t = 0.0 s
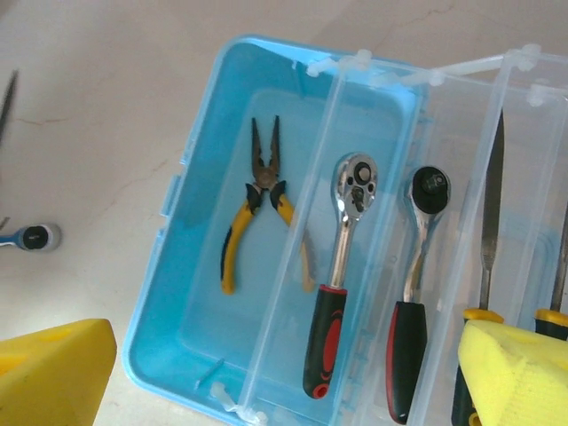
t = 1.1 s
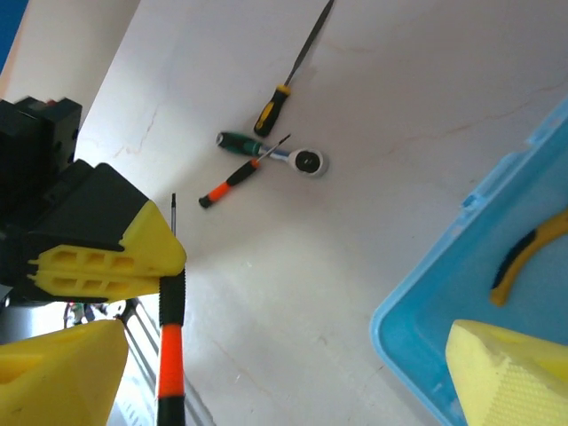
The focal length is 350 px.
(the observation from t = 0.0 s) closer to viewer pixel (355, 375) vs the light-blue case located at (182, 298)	pixel (355, 375)
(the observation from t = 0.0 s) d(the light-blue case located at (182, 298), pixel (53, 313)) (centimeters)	14.2
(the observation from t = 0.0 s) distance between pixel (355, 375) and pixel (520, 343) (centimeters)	15.7
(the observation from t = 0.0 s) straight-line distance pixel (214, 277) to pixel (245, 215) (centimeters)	6.2
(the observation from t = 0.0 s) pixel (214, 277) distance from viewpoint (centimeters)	30.9
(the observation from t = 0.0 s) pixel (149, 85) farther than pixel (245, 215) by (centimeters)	4.9
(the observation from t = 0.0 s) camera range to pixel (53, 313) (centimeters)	33.4
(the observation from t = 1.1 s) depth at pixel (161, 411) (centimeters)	13.7
